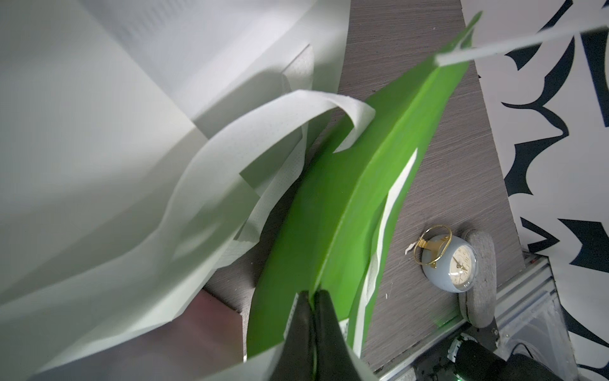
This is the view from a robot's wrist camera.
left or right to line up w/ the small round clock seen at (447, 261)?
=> Right.
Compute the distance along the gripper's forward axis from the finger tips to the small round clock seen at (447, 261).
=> 19.1 cm.
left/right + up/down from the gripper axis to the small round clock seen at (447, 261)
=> Right: 22.1 cm; down: 17.2 cm.
